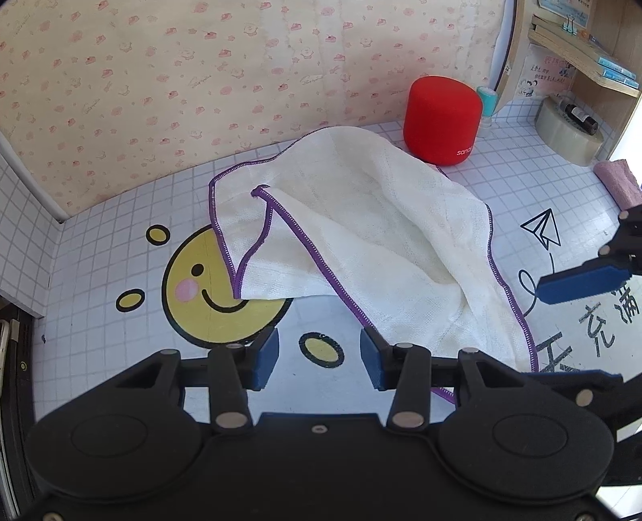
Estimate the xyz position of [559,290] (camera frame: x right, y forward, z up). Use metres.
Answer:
(0.132, 0.127, -0.016)

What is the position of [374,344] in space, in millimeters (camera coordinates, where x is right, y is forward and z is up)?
(23, 122, -36)

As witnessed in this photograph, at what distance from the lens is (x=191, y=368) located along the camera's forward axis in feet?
0.294

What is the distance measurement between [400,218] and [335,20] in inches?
7.78

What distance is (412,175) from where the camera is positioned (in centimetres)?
23.7

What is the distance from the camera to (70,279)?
239mm

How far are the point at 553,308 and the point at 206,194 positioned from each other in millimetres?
350

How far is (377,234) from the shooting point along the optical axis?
9.83 inches

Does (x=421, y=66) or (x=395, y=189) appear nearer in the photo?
(x=395, y=189)

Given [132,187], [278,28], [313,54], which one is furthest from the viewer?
[132,187]

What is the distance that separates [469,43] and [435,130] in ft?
0.473

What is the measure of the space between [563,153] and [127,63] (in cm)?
52.5

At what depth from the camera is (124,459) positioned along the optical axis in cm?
3.8

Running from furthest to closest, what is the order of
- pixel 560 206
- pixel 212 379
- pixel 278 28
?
pixel 560 206
pixel 278 28
pixel 212 379

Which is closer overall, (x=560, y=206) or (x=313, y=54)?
(x=313, y=54)

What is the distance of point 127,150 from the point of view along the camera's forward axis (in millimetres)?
258

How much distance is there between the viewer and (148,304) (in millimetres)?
224

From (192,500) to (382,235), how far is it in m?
0.235

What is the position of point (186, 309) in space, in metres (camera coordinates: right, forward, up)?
(-0.107, 0.221, -0.039)

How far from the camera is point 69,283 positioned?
0.778ft

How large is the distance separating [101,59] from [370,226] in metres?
0.291

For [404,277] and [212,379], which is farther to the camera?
[404,277]

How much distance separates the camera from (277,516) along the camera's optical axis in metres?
0.034
